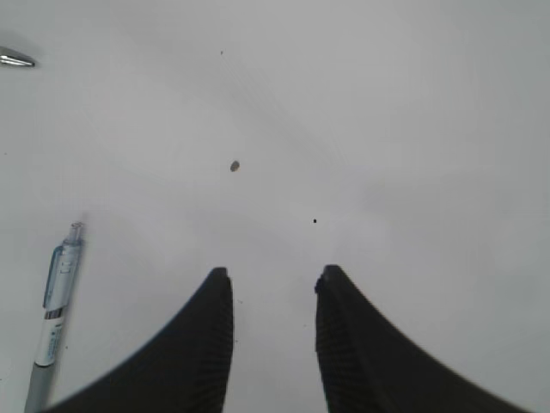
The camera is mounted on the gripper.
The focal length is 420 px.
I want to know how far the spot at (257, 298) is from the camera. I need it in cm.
about 28.5 cm

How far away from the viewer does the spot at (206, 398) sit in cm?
about 7.8 cm

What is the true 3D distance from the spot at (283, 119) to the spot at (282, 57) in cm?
about 3.8 cm

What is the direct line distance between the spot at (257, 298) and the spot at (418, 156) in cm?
about 14.2 cm

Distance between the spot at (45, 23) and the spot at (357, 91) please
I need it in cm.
about 19.4 cm

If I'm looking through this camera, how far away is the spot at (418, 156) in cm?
about 27.5 cm

